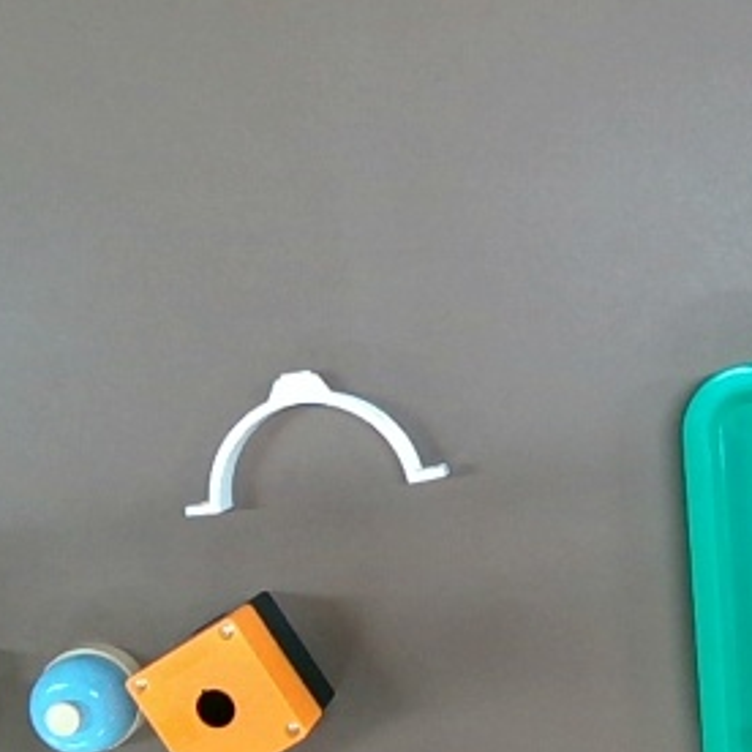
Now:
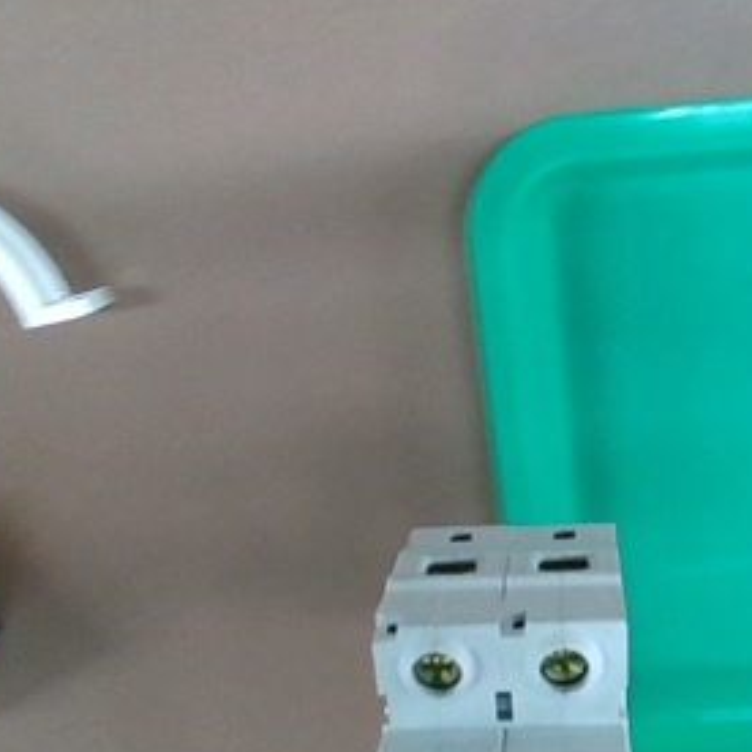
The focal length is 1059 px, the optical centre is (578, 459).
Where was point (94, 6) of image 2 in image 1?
[466, 303]
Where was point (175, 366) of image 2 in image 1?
[483, 513]
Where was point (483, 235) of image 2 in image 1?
[689, 432]
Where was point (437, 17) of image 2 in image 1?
[661, 312]
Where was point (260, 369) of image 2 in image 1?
[536, 515]
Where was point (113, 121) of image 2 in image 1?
[467, 365]
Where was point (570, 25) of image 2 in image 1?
[737, 318]
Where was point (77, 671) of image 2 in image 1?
[384, 725]
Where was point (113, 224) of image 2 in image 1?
[457, 425]
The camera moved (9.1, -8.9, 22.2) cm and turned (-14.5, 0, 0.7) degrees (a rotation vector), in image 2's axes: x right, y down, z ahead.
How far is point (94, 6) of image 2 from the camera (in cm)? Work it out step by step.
In image 1: (466, 303)
Lens distortion: small
Corrected for the turn = (466, 303) rotated by (14.5, 0, -0.7) degrees = (454, 14)
Disparity in x = 454 - 94 = 360 px
Pixels from centre = 454 - 578 = -124 px
Depth = (focal length * move right - pixels from centre * move ahead) / disparity = (1059 * 9.1 - (-124) * 22.2) / 360 = (9636.9 - (-2752.8)) / 360 = 12389.7 / 360 = 34.4 cm
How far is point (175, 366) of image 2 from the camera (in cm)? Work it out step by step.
In image 1: (483, 513)
Lens distortion: small
Corrected for the turn = (483, 513) rotated by (14.5, 0, -0.7) degrees = (480, 243)
Disparity in x = 480 - 175 = 305 px
Pixels from centre = 480 - 578 = -98 px
Depth = (focal length * move right - pixels from centre * move ahead) / disparity = (1059 * 9.1 - (-98) * 22.2) / 305 = (9636.9 - (-2175.6)) / 305 = 11812.5 / 305 = 38.7 cm
